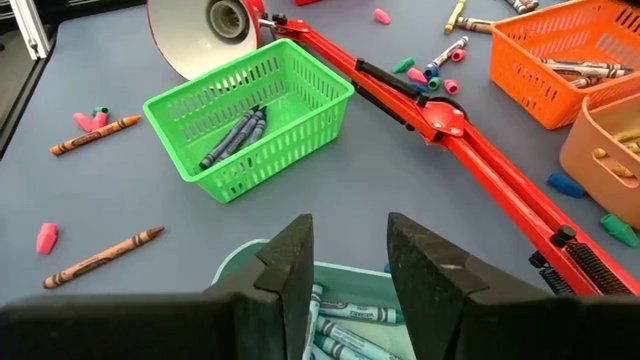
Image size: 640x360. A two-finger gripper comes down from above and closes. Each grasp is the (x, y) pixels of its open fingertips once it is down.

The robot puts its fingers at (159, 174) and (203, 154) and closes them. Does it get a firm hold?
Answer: Yes

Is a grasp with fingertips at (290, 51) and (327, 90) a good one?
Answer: No

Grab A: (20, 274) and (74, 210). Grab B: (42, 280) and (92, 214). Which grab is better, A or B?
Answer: A

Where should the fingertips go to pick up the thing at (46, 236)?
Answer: [[31, 241], [67, 239]]

